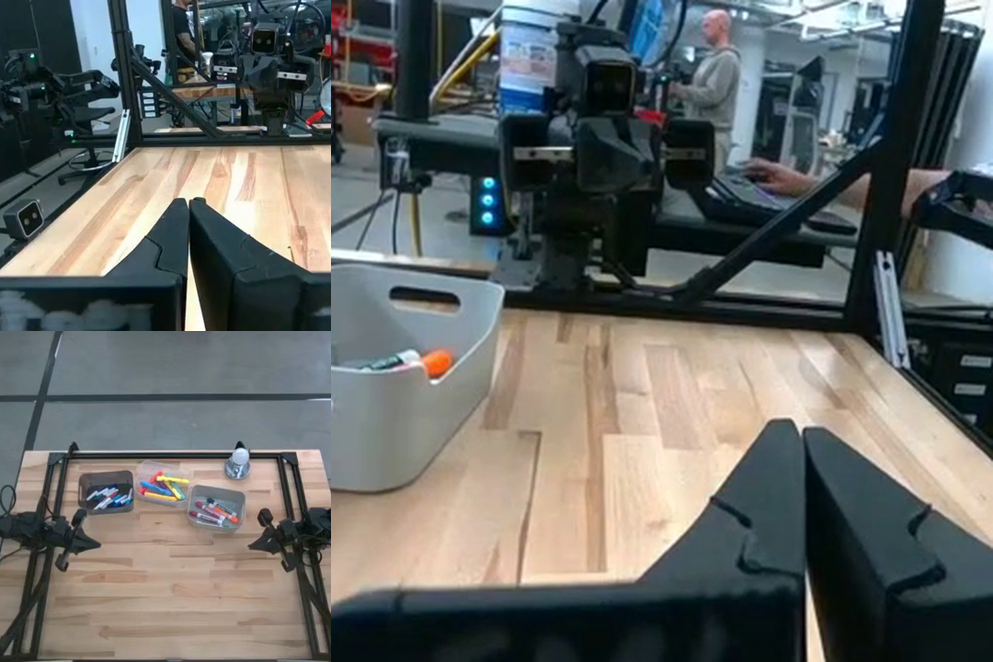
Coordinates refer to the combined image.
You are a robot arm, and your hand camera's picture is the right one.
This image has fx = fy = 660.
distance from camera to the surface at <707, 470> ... 38.0cm
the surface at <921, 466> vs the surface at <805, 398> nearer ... the surface at <921, 466>
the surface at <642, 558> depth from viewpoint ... 31.4cm
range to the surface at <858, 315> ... 62.8cm
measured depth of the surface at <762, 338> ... 56.6cm
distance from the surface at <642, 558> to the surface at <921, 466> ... 19.6cm
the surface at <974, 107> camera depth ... 340.0cm
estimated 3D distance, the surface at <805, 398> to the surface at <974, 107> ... 357.5cm
